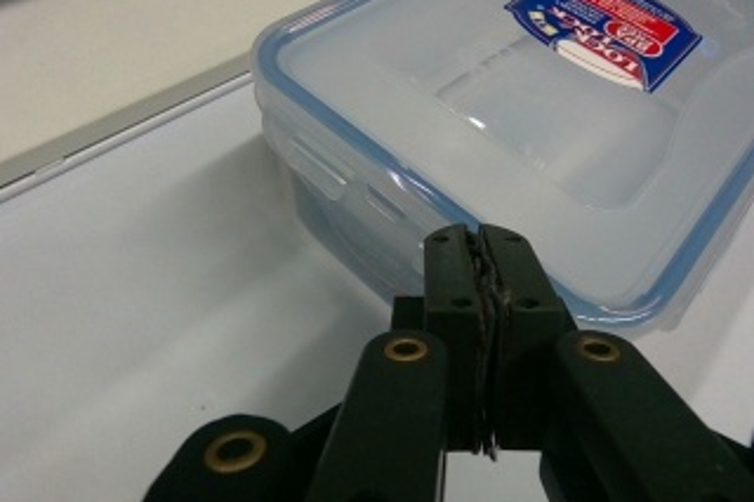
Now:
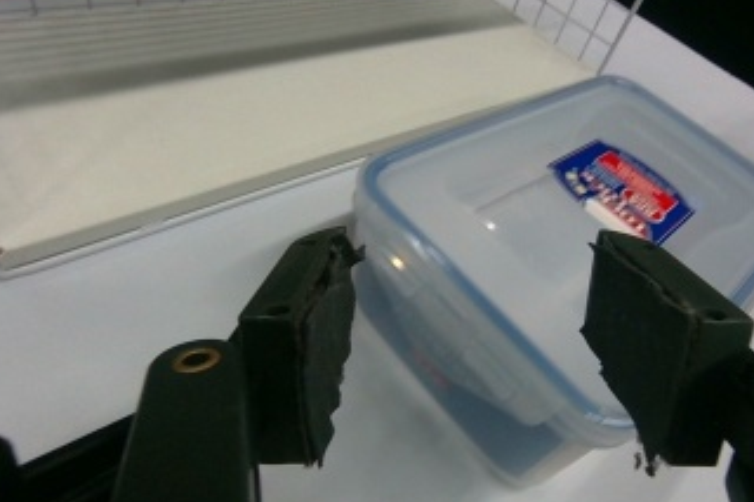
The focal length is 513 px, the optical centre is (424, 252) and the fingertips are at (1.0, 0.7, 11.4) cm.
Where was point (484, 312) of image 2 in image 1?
[431, 203]
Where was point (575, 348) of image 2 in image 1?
[561, 237]
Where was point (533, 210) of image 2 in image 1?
[490, 66]
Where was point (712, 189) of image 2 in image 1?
[723, 8]
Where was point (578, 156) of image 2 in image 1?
out of view
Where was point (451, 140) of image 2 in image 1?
out of view
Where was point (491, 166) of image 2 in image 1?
[429, 19]
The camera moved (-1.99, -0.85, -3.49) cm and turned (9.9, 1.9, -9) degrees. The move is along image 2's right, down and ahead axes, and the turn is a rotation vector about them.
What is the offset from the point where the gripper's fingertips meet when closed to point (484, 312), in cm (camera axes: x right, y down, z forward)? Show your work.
In image 1: (431, 203)
Lens distortion: small
Corrected for the turn = (431, 203) rotated by (-9.9, -1.9, 9) degrees = (415, 292)
Parallax in x = 415 - 484 = -69 px
Pixels from centre = 415 - 424 = -9 px
Depth = (focal length * move right - pixels from centre * move ahead) / parallax = (513 * (-1.99) - (-9) * (-3.49)) / (-69) = (-1020.87 - 31.41) / (-69) = -1052.28 / (-69) = 15.3 cm
Right of the camera = (x - centre x) * depth / focal length = (484 - 424) * 15.3 / 513 = 1.8 cm
Down from the camera = (y - centre y) * depth / focal length = (312 - 252) * 15.3 / 513 = 1.8 cm
From the fingertips = (right, down, depth) - fingertips = (1.8, 1.8, 15.3) - (1.0, 0.7, 11.4) = (0.8, 1.1, 3.9) cm
Between the fingers? no
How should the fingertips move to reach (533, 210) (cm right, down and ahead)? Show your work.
In image 1: (490, 66)
Lens distortion: small
Corrected for the turn = (490, 66) rotated by (-9.9, -1.9, 9) degrees = (490, 172)
Parallax in x = 490 - 533 = -43 px
Pixels from centre = 490 - 424 = 66 px
Depth = (focal length * move right - pixels from centre * move ahead) / parallax = (513 * (-1.99) - 66 * (-3.49)) / (-43) = (-1020.87 - (-230.34)) / (-43) = -790.53 / (-43) = 18.4 cm
Right of the camera = (x - centre x) * depth / focal length = (533 - 424) * 18.4 / 513 = 3.9 cm
Down from the camera = (y - centre y) * depth / focal length = (210 - 252) * 18.4 / 513 = -1.5 cm
From the fingertips = (right, down, depth) - fingertips = (3.9, -1.5, 18.4) - (1.0, 0.7, 11.4) = (2.9, -2.2, 7.0) cm
Between the fingers? no
